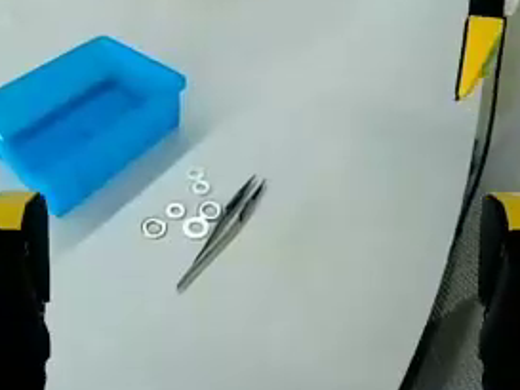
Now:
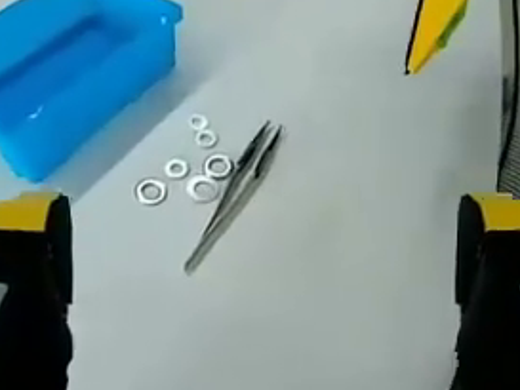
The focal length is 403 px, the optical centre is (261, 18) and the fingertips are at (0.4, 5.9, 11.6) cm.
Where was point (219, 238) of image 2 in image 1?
[207, 266]
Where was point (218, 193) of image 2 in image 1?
[208, 231]
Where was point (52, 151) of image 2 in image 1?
[73, 191]
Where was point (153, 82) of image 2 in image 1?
[159, 139]
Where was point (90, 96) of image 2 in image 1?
[107, 149]
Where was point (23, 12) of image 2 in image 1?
[50, 73]
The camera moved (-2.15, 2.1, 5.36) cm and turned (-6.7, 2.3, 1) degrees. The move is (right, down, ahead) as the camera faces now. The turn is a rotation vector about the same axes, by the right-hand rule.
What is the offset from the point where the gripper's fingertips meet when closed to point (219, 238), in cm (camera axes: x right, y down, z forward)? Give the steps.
In image 1: (207, 266)
Lens distortion: too large to triangulate
Depth by eye ≈ 20.1 cm
Right of the camera ≈ -2.4 cm
Down from the camera ≈ 12.4 cm
From the fingertips = (right, down, depth) - fingertips = (-2.4, 12.4, 20.1) - (0.4, 5.9, 11.6) = (-2.8, 6.5, 8.5) cm
Between the fingers? no
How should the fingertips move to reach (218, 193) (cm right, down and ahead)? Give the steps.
In image 1: (208, 231)
Lens distortion: too large to triangulate
Depth by eye ≈ 22.5 cm
Right of the camera ≈ -2.6 cm
Down from the camera ≈ 10.5 cm
From the fingertips = (right, down, depth) - fingertips = (-2.6, 10.5, 22.5) - (0.4, 5.9, 11.6) = (-3.0, 4.6, 10.9) cm
Between the fingers? no
